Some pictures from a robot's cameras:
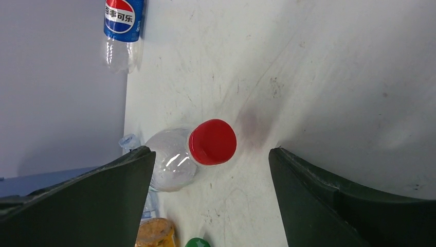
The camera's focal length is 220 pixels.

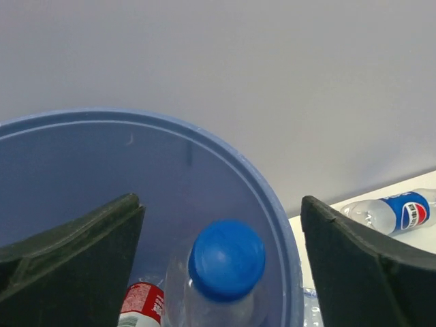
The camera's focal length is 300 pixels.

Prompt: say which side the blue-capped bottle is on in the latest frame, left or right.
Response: right

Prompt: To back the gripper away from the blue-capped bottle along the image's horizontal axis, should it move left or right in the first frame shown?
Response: right

